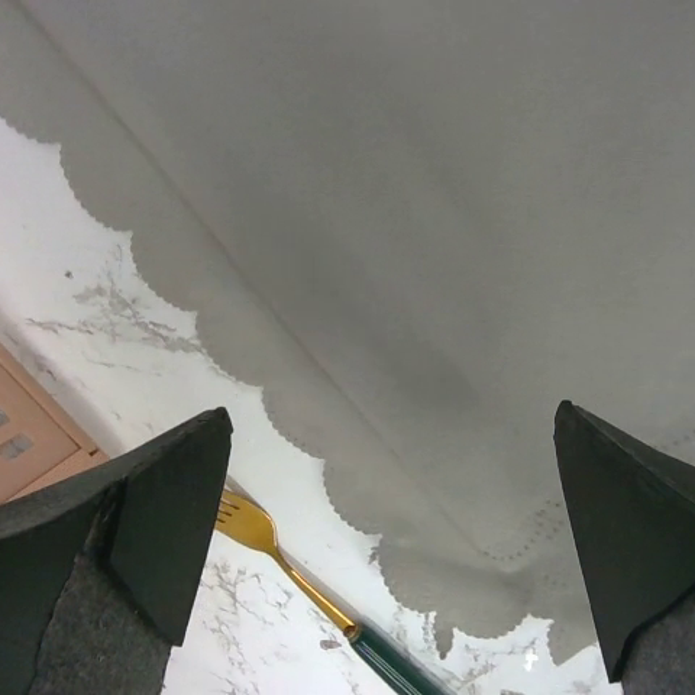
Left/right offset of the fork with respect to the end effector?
Left 6.3 centimetres.

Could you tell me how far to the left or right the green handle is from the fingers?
Right 0.3 centimetres.

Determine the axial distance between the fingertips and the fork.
1.8 centimetres.

